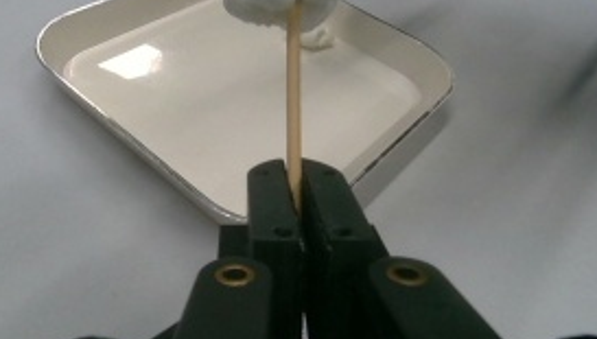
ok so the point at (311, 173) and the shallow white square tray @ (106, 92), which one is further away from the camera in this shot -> The shallow white square tray @ (106, 92)
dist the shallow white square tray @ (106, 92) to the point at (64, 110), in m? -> 0.020 m
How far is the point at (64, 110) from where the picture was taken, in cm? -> 19.1 cm
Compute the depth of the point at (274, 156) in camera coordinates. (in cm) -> 19.6 cm
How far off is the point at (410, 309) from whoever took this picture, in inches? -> 2.5 in
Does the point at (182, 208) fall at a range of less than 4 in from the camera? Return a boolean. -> False
